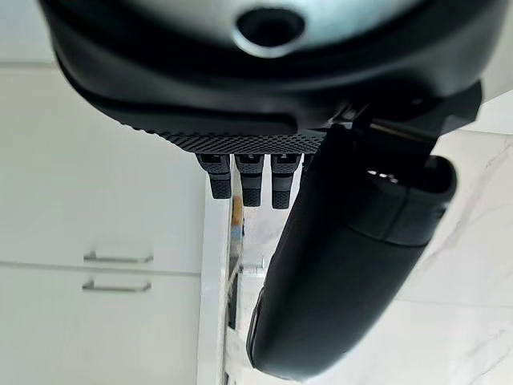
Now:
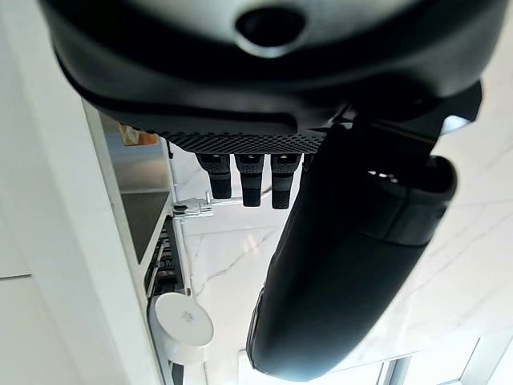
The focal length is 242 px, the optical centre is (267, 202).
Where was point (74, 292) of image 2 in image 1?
[211, 275]
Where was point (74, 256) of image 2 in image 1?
[219, 258]
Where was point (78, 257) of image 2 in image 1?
[220, 258]
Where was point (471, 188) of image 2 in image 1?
[499, 288]
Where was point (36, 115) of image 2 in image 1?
[225, 207]
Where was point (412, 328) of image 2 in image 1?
out of view
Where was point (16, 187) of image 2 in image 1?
[209, 229]
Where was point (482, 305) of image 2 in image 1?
out of view
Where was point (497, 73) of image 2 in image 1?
[500, 192]
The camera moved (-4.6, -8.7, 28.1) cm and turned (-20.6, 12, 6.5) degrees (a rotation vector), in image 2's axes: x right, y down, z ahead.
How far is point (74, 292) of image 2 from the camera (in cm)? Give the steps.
Match in image 1: (211, 275)
Lens distortion: small
Corrected for the turn = (211, 275) rotated by (20.6, -12, -6.5) degrees = (162, 197)
Disparity in y = 197 - 292 = -95 px
Pixels from centre = 197 - 202 = -5 px
Depth = (focal length * move down - pixels from centre * move ahead) / disparity = (242 * (-8.7) - (-5) * 28.1) / (-95) = (-2105.4 - (-140.5)) / (-95) = -1964.9 / (-95) = 20.7 cm
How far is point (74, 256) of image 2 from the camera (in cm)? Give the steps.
Match in image 1: (219, 258)
Lens distortion: small
Corrected for the turn = (219, 258) rotated by (20.6, -12, -6.5) degrees = (167, 179)
Disparity in x = 167 - 74 = 93 px
Pixels from centre = 167 - 267 = -100 px
Depth = (focal length * move right - pixels from centre * move ahead) / disparity = (242 * (-4.6) - (-100) * 28.1) / 93 = (-1113.2 - (-2810)) / 93 = 1696.8 / 93 = 18.2 cm
